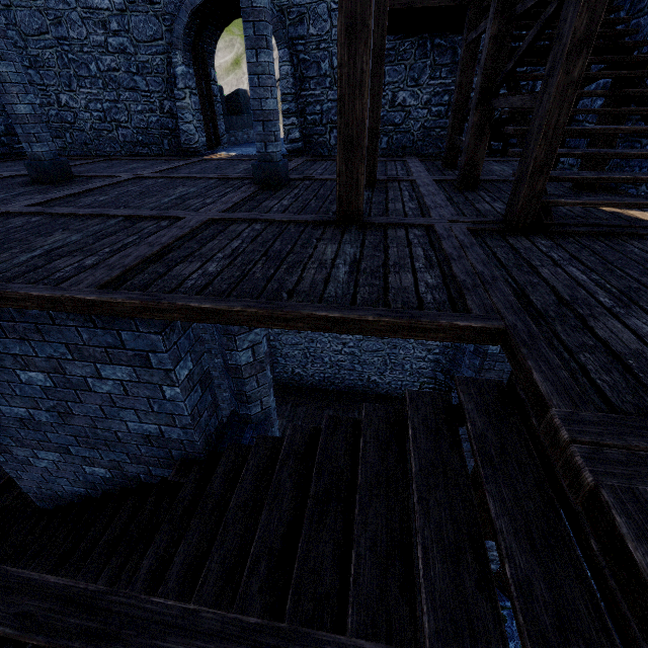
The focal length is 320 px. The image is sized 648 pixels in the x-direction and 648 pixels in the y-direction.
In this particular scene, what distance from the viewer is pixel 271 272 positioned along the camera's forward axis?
2701 mm

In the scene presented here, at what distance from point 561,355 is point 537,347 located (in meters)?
0.13

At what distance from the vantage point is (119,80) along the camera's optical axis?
9.80m

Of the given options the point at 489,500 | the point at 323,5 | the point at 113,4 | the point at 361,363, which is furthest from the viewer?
the point at 361,363

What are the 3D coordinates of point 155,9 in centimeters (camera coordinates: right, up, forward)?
(-455, 849, 875)

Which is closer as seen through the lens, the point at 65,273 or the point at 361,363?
the point at 65,273

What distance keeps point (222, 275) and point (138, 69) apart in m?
11.0

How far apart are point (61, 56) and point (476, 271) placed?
1380 centimetres

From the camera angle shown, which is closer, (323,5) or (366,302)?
(366,302)

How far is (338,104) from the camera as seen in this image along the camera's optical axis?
3123 millimetres

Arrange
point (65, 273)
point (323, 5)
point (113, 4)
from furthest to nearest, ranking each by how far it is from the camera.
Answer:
point (113, 4)
point (323, 5)
point (65, 273)

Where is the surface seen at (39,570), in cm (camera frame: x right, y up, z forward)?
(-316, -274, 361)

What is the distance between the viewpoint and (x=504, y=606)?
8.62m

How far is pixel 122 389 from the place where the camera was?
2957 mm

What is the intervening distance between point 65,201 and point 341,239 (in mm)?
4631

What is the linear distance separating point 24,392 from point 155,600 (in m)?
3.46

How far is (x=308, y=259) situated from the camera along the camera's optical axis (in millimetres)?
2947

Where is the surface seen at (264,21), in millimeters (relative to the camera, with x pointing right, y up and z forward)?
(-860, 4387, 4703)

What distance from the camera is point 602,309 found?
2139mm

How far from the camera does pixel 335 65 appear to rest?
8.80 meters

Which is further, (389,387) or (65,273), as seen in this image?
(389,387)

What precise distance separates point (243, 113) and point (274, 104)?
458 inches

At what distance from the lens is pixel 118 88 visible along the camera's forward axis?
9.91 m
